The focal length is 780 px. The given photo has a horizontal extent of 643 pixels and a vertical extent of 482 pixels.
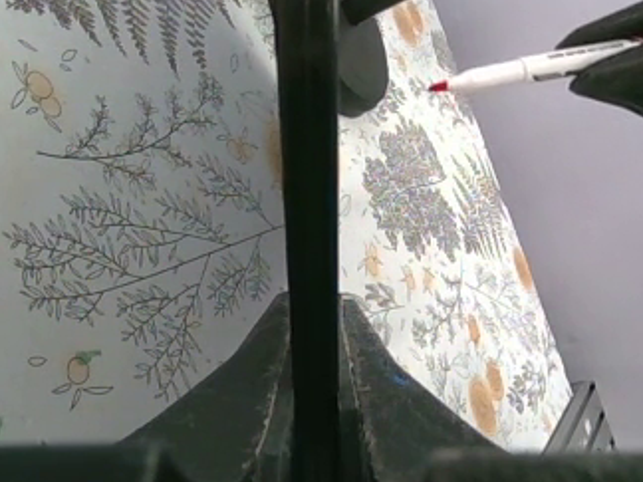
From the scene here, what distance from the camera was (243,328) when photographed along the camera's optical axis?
0.307 metres

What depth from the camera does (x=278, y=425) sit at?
9.3 centimetres

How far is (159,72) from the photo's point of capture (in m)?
0.312

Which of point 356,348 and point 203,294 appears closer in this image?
point 356,348

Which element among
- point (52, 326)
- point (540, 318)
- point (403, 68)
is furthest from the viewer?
point (540, 318)

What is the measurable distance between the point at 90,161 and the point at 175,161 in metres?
0.047

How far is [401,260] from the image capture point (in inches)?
18.35

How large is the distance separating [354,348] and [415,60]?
530 millimetres

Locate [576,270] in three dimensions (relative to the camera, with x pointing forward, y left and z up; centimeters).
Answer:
(74.7, -24.5, -2.8)

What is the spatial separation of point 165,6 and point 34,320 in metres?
0.164

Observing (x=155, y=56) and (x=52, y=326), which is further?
(x=155, y=56)

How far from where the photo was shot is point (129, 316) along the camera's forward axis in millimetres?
256

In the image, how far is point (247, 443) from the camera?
0.269 feet

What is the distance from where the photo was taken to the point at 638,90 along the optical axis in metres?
0.289

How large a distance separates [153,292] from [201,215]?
0.048 meters

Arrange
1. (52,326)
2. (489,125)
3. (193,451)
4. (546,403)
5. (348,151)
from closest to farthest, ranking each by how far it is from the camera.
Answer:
1. (193,451)
2. (52,326)
3. (348,151)
4. (546,403)
5. (489,125)

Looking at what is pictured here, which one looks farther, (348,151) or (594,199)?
(594,199)

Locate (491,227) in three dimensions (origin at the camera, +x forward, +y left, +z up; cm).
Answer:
(65.0, -14.2, 1.2)

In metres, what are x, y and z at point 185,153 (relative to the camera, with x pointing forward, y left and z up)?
(0.310, 0.054, 0.035)

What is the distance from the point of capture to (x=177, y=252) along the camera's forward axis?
28.7cm

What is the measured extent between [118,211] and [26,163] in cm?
3.8

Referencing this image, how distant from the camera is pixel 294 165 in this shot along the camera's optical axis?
80 mm

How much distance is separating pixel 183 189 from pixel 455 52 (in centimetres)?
53.0
